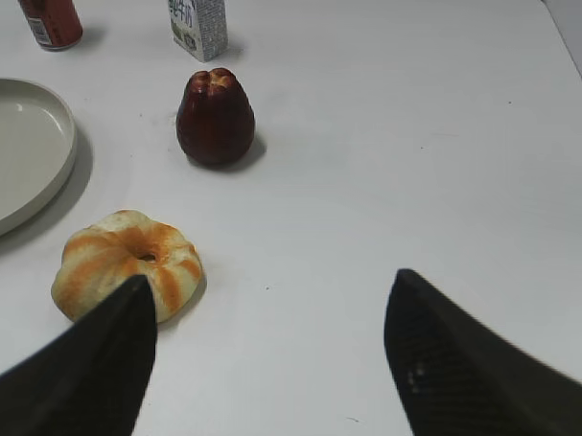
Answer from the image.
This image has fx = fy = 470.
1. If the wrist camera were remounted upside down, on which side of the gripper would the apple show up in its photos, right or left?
Right
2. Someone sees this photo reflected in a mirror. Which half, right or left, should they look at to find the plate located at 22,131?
Right
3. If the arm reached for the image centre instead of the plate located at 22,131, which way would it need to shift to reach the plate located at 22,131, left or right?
Left
